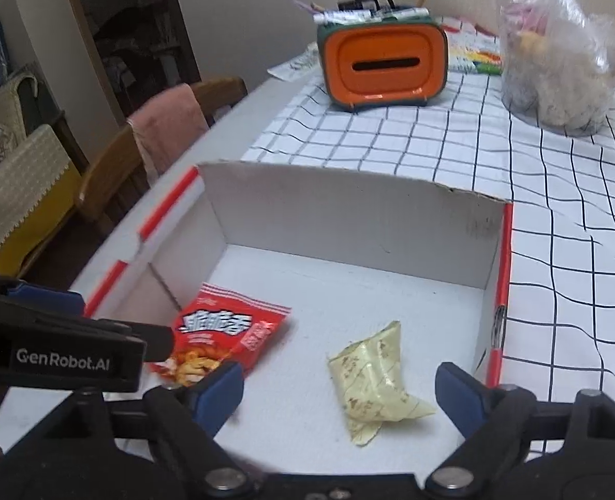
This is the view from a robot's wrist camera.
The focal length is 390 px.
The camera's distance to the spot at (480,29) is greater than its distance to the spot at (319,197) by four hundred thirty-three millimetres.
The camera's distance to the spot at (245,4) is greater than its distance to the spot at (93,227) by three hundred thirty-eight millimetres.
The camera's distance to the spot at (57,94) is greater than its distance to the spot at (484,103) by one thousand one millimetres.
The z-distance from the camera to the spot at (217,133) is six hundred eighteen millimetres.
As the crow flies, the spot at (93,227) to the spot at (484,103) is six hundred ninety-seven millimetres.
